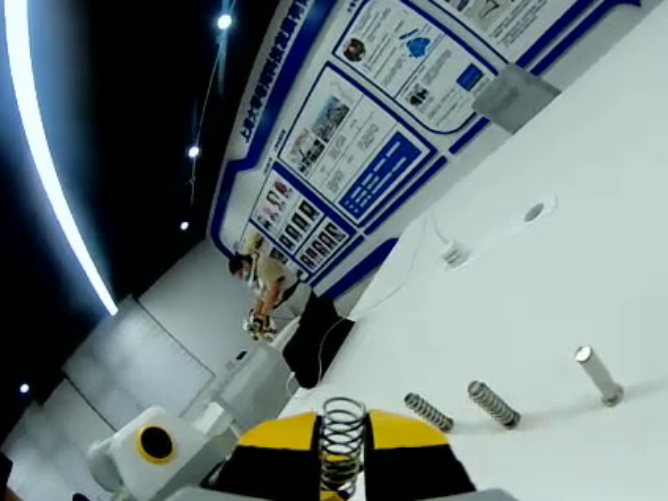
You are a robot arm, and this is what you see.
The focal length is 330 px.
nearest pick (the surface at x=181, y=443, the surface at x=361, y=241): The surface at x=181, y=443.
the surface at x=454, y=73 vs the surface at x=300, y=194 closest: The surface at x=454, y=73.
farthest of the surface at x=241, y=175 and the surface at x=429, y=95: The surface at x=241, y=175.
distance the surface at x=300, y=194 to the surface at x=181, y=443: 3.27 metres.
camera depth of the surface at x=451, y=32: 1.65 metres.
